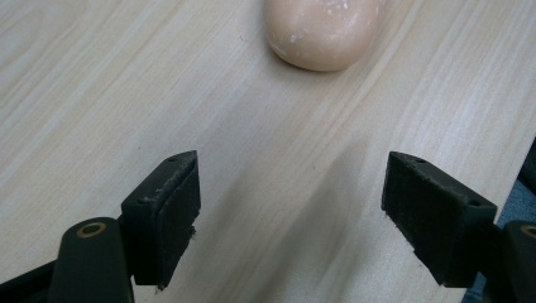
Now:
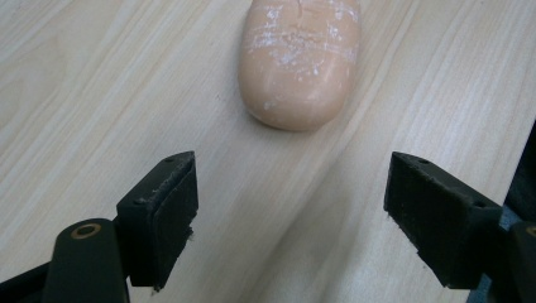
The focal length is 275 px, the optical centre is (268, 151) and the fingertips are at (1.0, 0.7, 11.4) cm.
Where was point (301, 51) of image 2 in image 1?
out of view
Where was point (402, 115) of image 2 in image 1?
[426, 66]
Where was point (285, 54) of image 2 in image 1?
out of view
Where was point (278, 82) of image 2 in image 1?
[307, 14]
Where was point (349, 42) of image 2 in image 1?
out of view
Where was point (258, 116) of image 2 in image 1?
[283, 51]
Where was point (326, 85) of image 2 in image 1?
[355, 20]
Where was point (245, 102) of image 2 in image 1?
[270, 38]
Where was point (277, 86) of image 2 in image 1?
[305, 17]
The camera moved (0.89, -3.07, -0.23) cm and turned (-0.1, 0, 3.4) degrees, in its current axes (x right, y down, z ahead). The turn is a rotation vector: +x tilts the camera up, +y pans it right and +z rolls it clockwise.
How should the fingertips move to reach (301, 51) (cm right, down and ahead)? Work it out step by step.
In image 1: out of view, so can't triangulate
Estimated depth ≈ 12.3 cm
Right of the camera = (x - centre x) * depth / focal length = (301 - 268) * 12.3 / 275 = 1.5 cm
Down from the camera = (y - centre y) * depth / focal length = (51 - 151) * 12.3 / 275 = -4.5 cm
From the fingertips = (right, down, depth) - fingertips = (1.5, -4.5, 12.3) - (1.0, 0.7, 11.4) = (0.5, -5.2, 0.9) cm
Would closing now pinch that exact spot? no
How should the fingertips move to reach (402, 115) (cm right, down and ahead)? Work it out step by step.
In image 1: (426, 66)
Lens distortion: small
Without the rotation = (426, 66) rotated by (0.1, 0, -3.4) degrees = (421, 56)
Parallax in y = 56 - 115 = -59 px
Pixels from centre = 56 - 151 = -95 px
Depth = (focal length * move down - pixels from centre * move ahead) / parallax = (275 * (-3.07) - (-95) * (-0.23)) / (-59) = (-844.25 - 21.85) / (-59) = -866.1 / (-59) = 14.7 cm
Right of the camera = (x - centre x) * depth / focal length = (402 - 268) * 14.7 / 275 = 7.2 cm
Down from the camera = (y - centre y) * depth / focal length = (115 - 151) * 14.7 / 275 = -1.9 cm
From the fingertips = (right, down, depth) - fingertips = (7.2, -1.9, 14.7) - (1.0, 0.7, 11.4) = (6.2, -2.6, 3.3) cm
Would closing now pinch that exact spot? no
